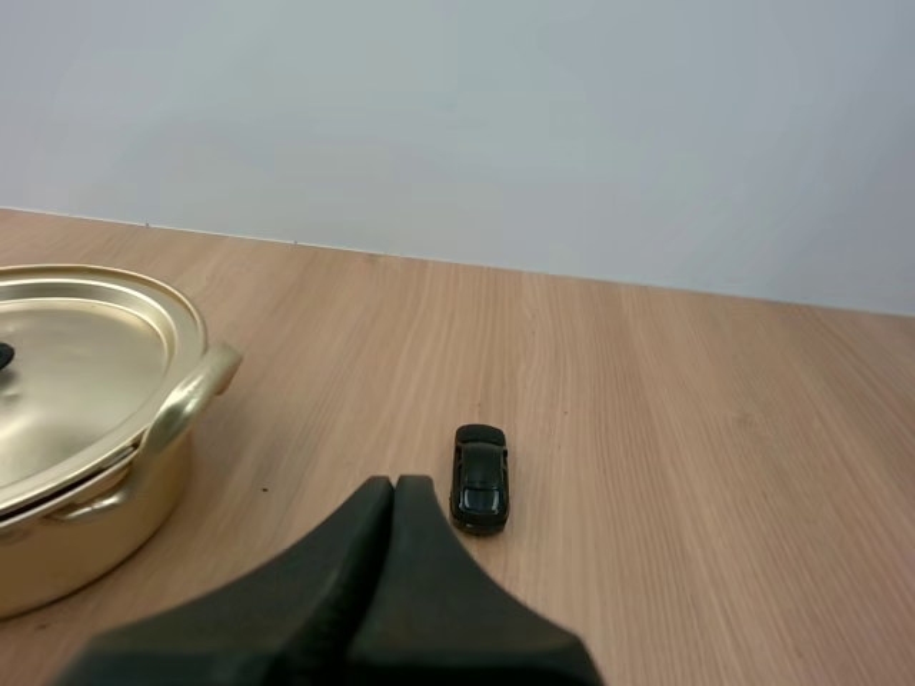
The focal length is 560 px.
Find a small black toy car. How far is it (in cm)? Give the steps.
Pixel: (479, 478)
Edge pixels: (452, 479), (508, 479)
Apparent size = 508 - 452 = 56 px
Real size ≈ 2.6 cm
Depth = focal length · real size / apparent size = 560 · 2.6 / 56 = 26.0 cm
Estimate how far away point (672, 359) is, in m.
0.392
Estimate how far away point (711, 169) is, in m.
0.425
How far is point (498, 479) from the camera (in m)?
0.260
